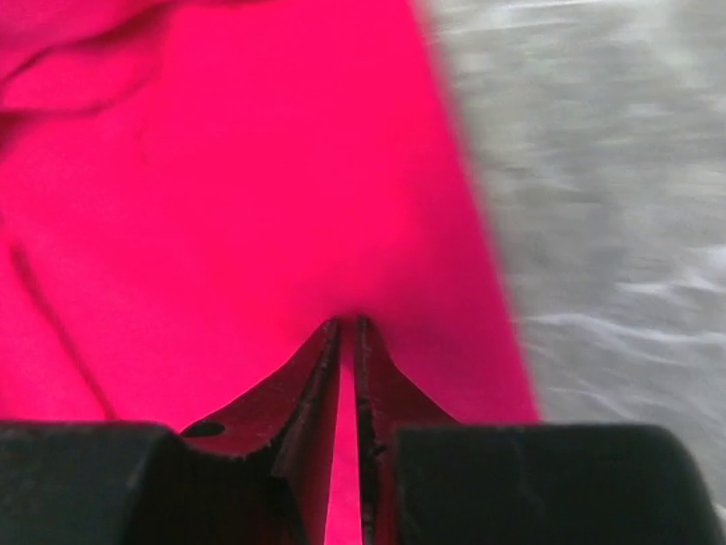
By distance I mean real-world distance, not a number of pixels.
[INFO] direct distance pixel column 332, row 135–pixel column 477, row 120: 0.034 m
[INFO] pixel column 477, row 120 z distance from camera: 0.118 m
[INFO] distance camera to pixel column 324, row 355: 0.115 m
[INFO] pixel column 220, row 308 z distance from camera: 0.159 m
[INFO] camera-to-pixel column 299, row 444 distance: 0.065 m
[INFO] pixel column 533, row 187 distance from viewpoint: 0.123 m
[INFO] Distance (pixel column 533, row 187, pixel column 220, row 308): 0.096 m
